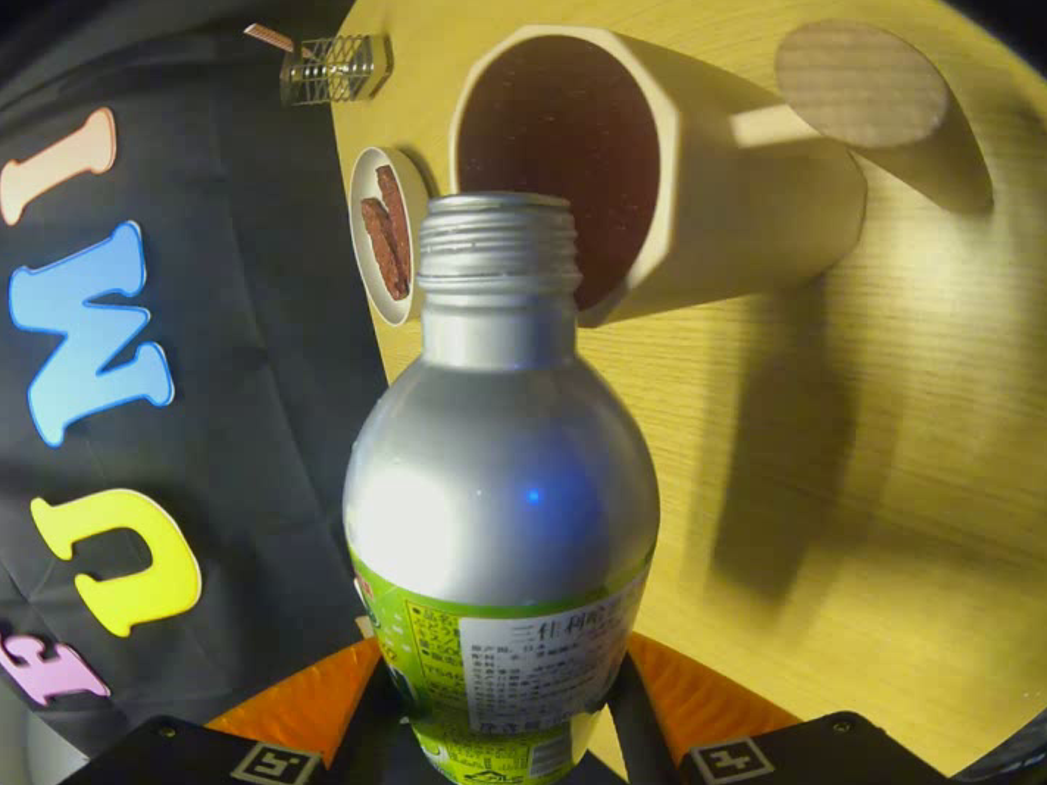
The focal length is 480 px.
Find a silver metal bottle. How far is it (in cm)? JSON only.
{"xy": [500, 507], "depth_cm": 7.3}
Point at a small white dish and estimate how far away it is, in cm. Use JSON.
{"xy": [396, 309], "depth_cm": 48.6}
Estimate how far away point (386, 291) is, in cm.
49.5
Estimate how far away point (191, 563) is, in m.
0.674
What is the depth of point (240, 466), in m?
0.684
